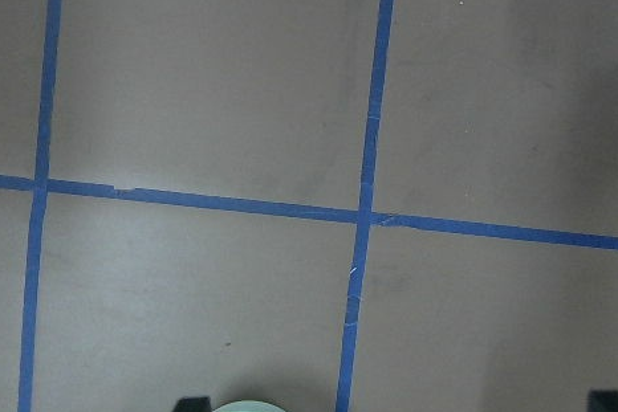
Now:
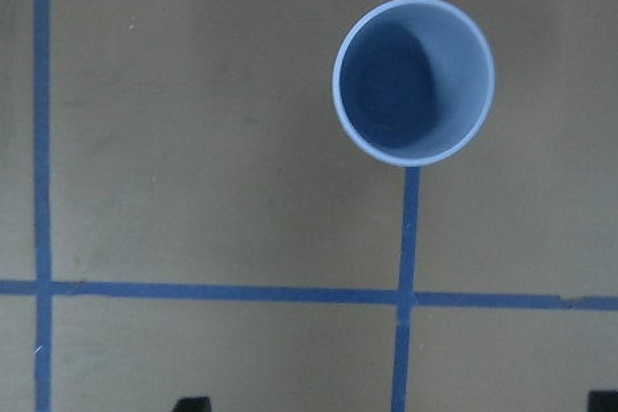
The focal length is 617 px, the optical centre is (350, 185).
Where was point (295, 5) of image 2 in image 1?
out of view
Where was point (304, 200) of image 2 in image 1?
[589, 158]
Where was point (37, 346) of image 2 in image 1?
[353, 267]
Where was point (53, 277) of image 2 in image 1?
[373, 209]
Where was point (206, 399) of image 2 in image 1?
on the gripper
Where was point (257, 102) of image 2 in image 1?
[558, 72]
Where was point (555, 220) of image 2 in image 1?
out of view
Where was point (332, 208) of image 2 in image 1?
[611, 166]
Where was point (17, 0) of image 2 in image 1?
out of view
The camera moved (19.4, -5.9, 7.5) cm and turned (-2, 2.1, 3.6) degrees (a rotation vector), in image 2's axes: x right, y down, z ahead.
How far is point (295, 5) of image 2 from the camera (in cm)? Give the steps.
Match in image 1: out of view, so can't triangulate
Depth ≈ 38.9 cm
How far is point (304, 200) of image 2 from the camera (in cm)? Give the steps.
Match in image 1: (589, 158)
Lens distortion: small
Corrected for the turn = (589, 158) rotated by (2, -2.1, -3.6) degrees = (561, 123)
Parallax in x = 561 − 304 = 257 px
Pixels from centre = 561 − 350 = 211 px
Depth = (focal length × move right − pixels from centre × move ahead) ÷ parallax = (617 × 19.4 − 211 × 7.5) ÷ 257 = (11969.8 − 1582.5) ÷ 257 = 10387.3 ÷ 257 = 40.4 cm
